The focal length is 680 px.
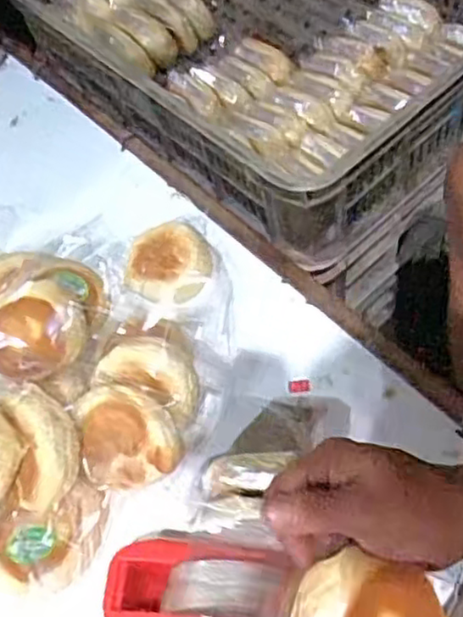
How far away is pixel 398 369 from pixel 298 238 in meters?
0.187

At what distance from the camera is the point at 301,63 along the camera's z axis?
80.9 cm

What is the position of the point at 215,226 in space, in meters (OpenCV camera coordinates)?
(-0.017, -0.094, 0.761)

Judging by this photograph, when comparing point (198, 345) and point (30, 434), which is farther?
point (198, 345)

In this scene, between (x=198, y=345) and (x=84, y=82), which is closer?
(x=198, y=345)

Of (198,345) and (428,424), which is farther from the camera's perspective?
(198,345)

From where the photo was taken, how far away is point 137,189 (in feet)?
2.665

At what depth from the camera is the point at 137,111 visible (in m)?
0.868

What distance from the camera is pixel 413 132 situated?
67.7cm

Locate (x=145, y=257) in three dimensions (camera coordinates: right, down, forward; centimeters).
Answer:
(-9.0, -5.6, 72.5)

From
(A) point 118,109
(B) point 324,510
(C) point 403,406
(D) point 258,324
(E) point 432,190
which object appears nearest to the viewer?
(B) point 324,510

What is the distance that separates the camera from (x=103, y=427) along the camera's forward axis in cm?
59.5

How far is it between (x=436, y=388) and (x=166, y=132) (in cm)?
42.7

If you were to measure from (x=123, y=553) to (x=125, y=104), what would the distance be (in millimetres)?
584

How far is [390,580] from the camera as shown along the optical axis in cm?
37.2

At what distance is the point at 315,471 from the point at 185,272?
0.357 m

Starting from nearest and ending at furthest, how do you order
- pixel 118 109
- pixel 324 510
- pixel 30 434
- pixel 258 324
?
pixel 324 510
pixel 30 434
pixel 258 324
pixel 118 109

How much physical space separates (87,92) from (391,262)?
472mm

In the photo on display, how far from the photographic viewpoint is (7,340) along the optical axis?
2.066ft

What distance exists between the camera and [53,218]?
814mm

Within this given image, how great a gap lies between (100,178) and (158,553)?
1.552ft

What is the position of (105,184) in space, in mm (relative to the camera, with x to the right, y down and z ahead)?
(-152, -153, 823)

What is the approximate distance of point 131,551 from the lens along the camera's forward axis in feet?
1.679
